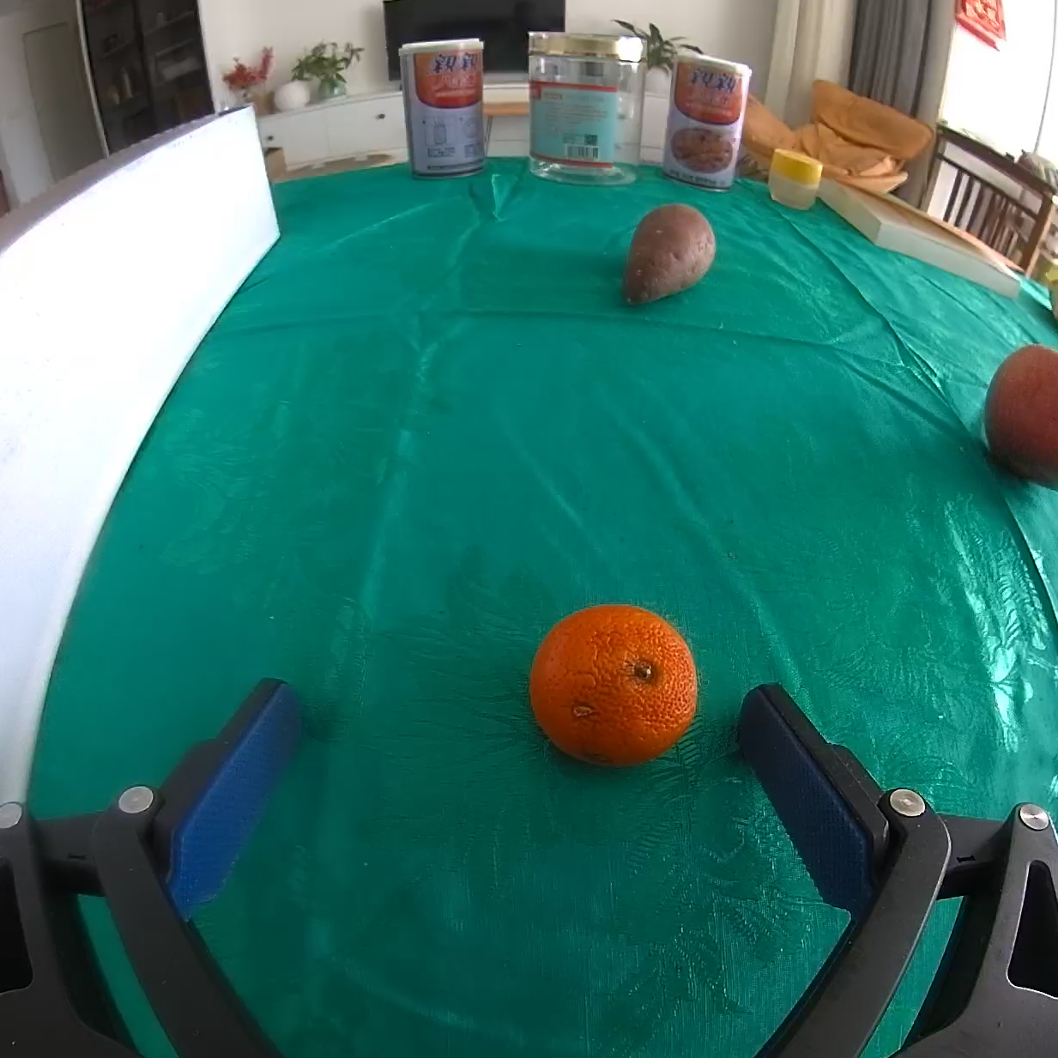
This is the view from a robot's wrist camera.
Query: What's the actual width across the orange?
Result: 1.3 inches
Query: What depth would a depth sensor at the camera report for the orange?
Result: 3.5 inches
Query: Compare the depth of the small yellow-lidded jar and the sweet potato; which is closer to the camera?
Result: the sweet potato
